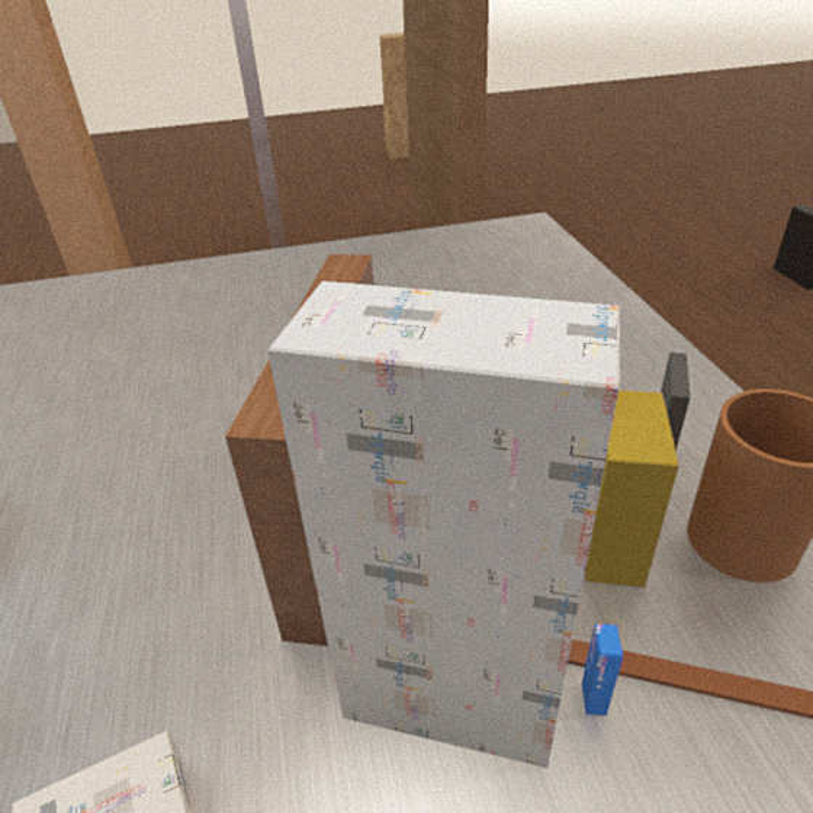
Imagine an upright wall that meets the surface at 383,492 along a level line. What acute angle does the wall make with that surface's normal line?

90 degrees.

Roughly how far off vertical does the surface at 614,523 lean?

0 degrees.

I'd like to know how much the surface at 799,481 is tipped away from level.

90 degrees.

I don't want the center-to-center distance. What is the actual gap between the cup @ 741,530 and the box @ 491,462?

12 cm.

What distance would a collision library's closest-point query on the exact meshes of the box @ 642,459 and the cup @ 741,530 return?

3 cm.

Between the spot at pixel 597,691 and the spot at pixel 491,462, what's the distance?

17 cm.

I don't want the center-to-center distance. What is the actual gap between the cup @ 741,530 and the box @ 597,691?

11 cm.

